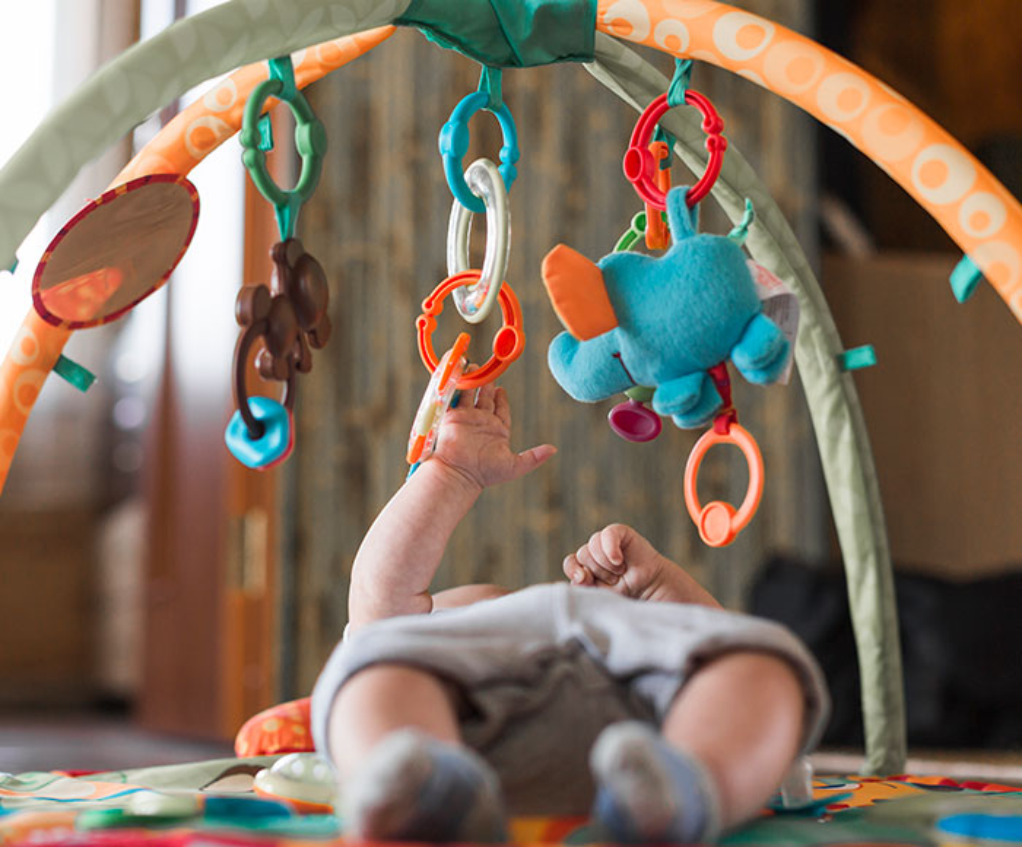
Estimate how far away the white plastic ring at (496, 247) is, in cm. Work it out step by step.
Edge pixels: (479, 159), (478, 324)
Real size ≈ 10.0 cm
Apparent size = √((479 − 478)² + (324 − 159)²) = 165 px
Focal length ≈ 1180 px
Depth = focal length × real size ÷ apparent size = 1180 × 10.0 ÷ 165 = 71.5 cm
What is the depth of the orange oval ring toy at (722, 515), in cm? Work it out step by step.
Edge pixels: (730, 424), (730, 544)
Real size ≈ 6.9 cm
Apparent size = 544 − 424 = 120 px
Depth = focal length × real size ÷ apparent size = 1180 × 6.9 ÷ 120 = 67.8 cm
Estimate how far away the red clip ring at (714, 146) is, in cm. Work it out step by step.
Edge pixels: (688, 89), (688, 208)
Real size ≈ 7.2 cm
Apparent size = 208 − 89 = 119 px
Depth = focal length × real size ÷ apparent size = 1180 × 7.2 ÷ 119 = 71.4 cm
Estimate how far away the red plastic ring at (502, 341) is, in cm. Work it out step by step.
Edge pixels: (470, 269), (470, 389)
Real size ≈ 7.5 cm
Apparent size = 389 − 269 = 120 px
Depth = focal length × real size ÷ apparent size = 1180 × 7.5 ÷ 120 = 73.8 cm
